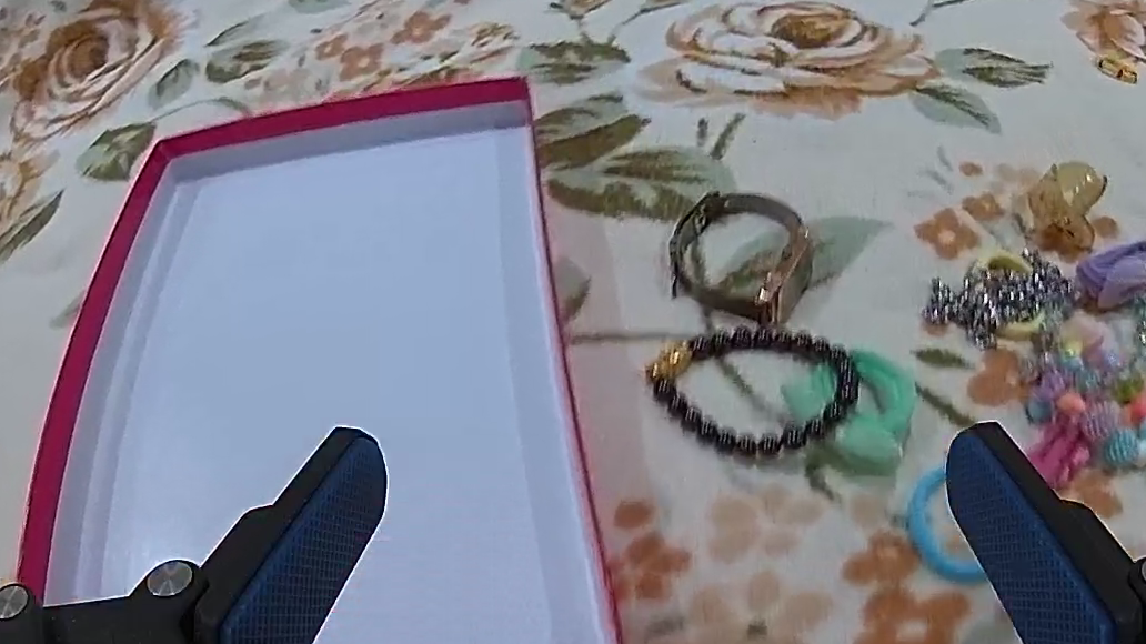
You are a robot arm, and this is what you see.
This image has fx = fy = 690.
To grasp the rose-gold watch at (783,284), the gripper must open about 6.0 cm.
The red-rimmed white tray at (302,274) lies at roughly 27.1 cm from the camera.
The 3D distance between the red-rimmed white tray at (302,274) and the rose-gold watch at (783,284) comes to 20.7 cm.
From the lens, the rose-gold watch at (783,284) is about 26.5 cm away.
